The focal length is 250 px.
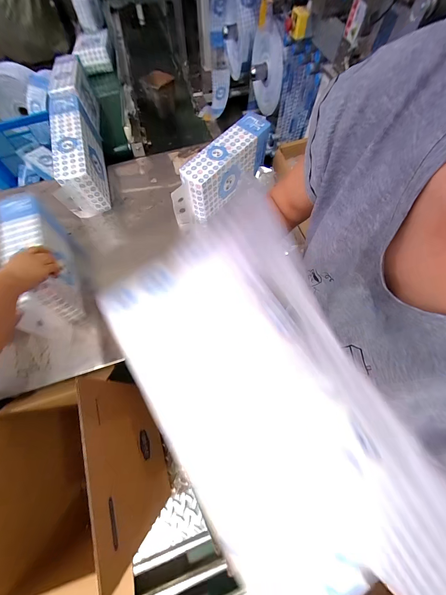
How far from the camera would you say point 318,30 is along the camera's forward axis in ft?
3.288

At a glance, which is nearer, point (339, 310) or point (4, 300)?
point (339, 310)

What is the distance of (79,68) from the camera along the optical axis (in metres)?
1.235

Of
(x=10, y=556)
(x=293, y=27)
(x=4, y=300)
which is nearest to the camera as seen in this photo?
(x=4, y=300)

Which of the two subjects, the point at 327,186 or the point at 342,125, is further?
the point at 327,186

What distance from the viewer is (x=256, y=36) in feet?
5.880

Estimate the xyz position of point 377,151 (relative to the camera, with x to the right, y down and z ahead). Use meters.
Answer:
(0.135, -0.128, 0.215)

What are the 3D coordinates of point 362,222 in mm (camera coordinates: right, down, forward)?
(128, -69, 226)

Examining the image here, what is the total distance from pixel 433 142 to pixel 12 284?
0.649 meters

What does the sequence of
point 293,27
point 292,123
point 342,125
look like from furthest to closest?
point 292,123, point 293,27, point 342,125

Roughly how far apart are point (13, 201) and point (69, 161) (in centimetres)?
20.2

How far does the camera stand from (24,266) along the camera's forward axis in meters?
0.518

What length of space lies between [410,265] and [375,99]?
0.143 meters

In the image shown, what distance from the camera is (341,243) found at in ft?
0.820

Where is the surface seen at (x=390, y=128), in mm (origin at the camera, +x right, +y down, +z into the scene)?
(138, -139, 203)

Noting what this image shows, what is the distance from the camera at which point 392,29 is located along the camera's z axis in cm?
79.7

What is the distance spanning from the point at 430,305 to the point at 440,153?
0.103 m

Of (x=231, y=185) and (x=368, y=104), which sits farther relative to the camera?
(x=231, y=185)

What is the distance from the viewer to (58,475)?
76.6 cm

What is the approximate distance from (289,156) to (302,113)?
1060 millimetres

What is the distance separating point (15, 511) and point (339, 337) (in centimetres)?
95.9

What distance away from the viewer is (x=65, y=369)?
0.672 metres

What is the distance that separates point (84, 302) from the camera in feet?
2.494
